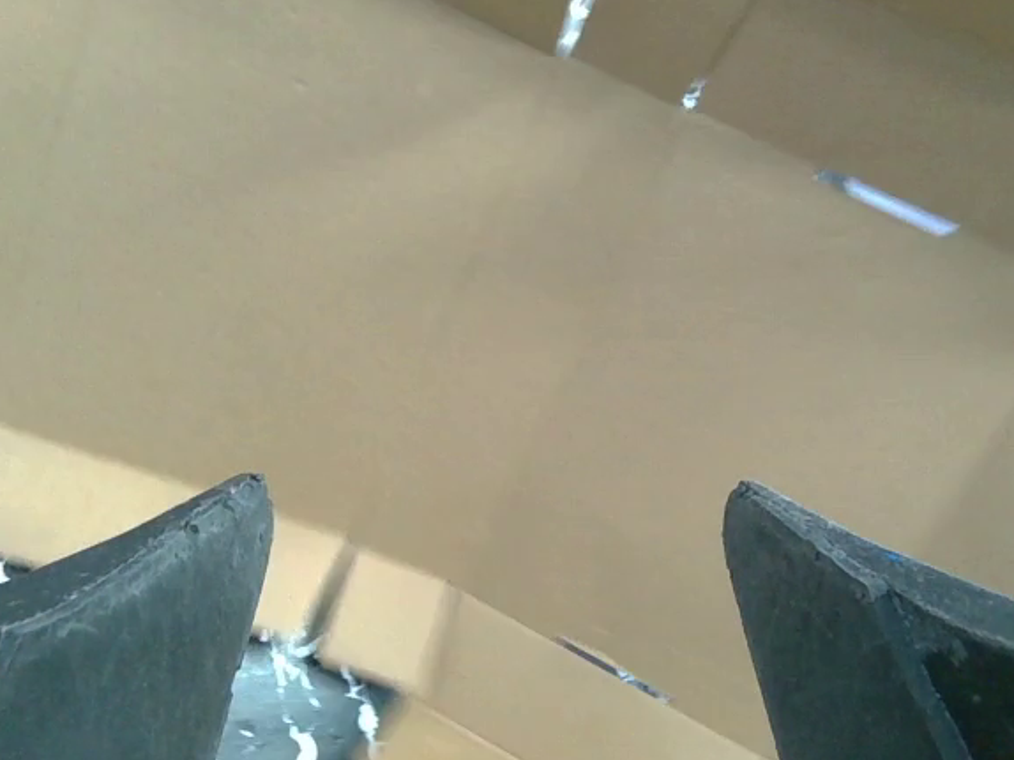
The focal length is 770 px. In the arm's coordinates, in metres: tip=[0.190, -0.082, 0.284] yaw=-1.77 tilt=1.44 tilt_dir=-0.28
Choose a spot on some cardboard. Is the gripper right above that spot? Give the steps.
Cardboard: pixel (310, 241)
Spot straight below the gripper: (198, 701)
Gap right in the image ≈ -0.011 m, after correcting for the viewing angle (in raw pixels, the point is right of the landing spot)
Gap up in the image ≈ 0.181 m
Image right, in the arm's axes = (cos(yaw), sin(yaw)) = (cos(-1.77), sin(-1.77)) = (-0.198, -0.980)
Image up, in the arm's axes = (-sin(yaw), cos(yaw)) = (0.980, -0.198)
Move = gap right · image right + gap up · image up = -0.011 · (-0.198, -0.980) + 0.181 · (0.980, -0.198) = (0.180, -0.025) m
New position = tip + move = (0.190, -0.082) + (0.180, -0.025) = (0.370, -0.107) m
Distance to move = √(0.180² + (-0.025)²) = 0.182 m
Lined up (within 0.02 m)? 0.182 ≥ 0.02, so no
